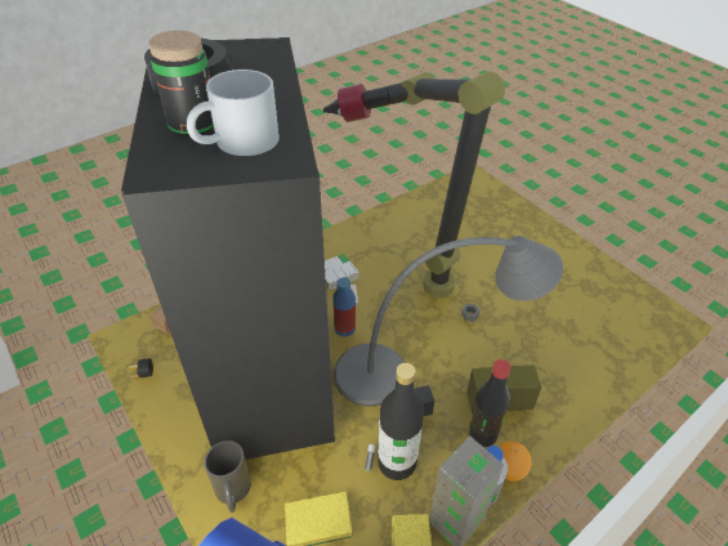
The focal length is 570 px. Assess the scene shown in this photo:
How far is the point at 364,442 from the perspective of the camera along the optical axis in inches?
45.65

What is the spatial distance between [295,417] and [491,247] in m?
0.76

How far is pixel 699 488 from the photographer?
1.92 metres

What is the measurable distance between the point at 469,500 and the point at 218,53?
761mm

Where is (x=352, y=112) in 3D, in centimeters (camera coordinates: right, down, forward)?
(-2.8, -39.0, 136.5)

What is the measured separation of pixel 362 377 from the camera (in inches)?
48.92

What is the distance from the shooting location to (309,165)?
71.3 centimetres

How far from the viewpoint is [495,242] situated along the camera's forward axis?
40.24 inches

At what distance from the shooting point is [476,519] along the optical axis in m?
0.98

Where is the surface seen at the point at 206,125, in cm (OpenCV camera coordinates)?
(-20.4, -19.3, 75.1)

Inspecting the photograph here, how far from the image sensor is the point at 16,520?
1903 mm

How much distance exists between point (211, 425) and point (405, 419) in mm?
339

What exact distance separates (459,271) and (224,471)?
0.73m

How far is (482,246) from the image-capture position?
1.56 meters

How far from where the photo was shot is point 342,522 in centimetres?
102.9

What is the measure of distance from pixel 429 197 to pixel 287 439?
2.859ft

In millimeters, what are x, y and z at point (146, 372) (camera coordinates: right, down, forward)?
(-451, 206, 1250)
